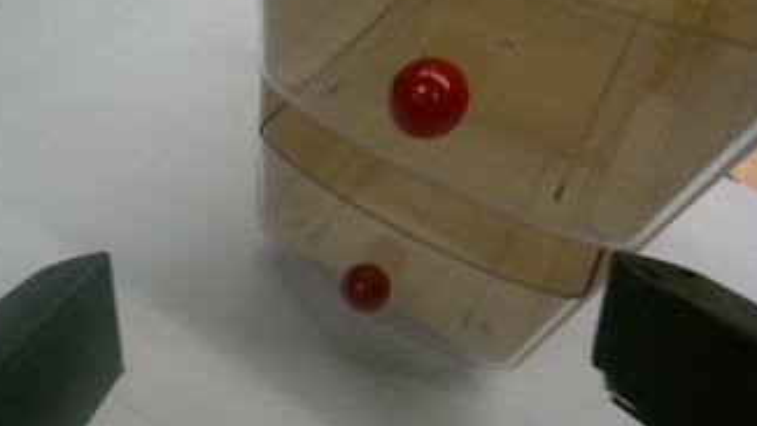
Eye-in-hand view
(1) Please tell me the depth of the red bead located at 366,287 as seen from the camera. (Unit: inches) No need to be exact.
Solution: The camera is 7 inches from the red bead located at 366,287.
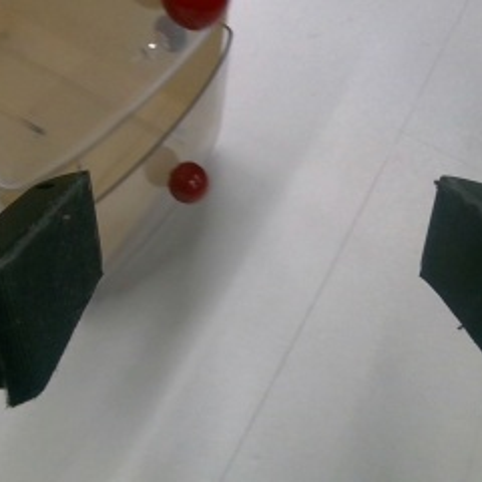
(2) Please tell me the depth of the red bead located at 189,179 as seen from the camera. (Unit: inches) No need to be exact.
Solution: The camera is 7 inches from the red bead located at 189,179.
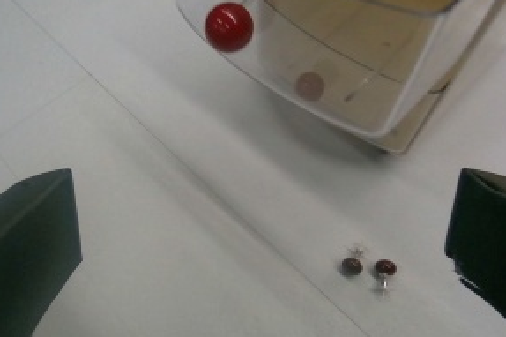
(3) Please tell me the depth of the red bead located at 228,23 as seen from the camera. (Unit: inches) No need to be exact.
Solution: The camera is 5 inches from the red bead located at 228,23.
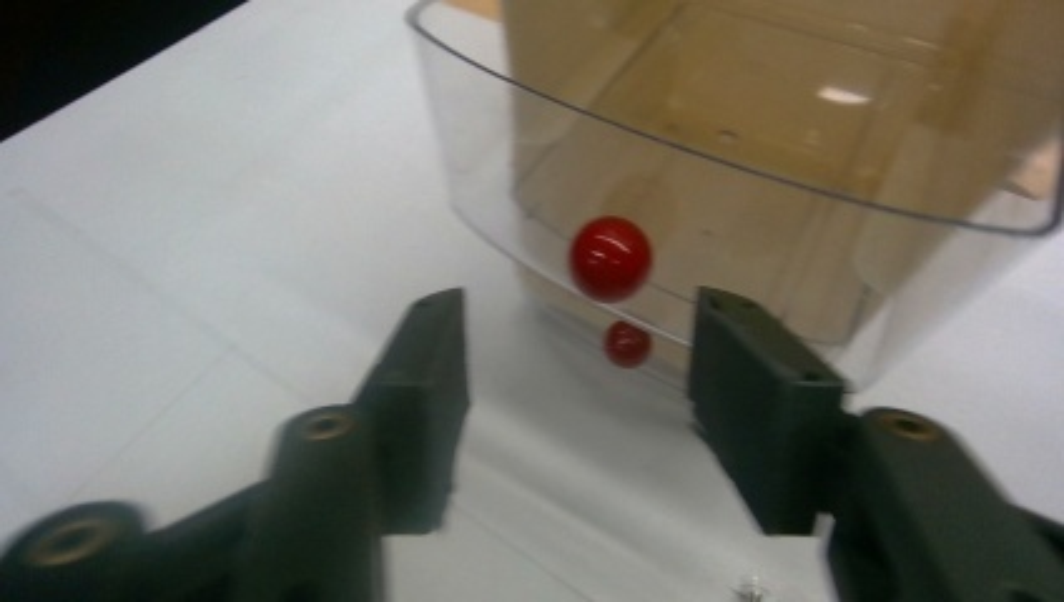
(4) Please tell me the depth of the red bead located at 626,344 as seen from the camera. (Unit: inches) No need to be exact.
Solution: The camera is 7 inches from the red bead located at 626,344.
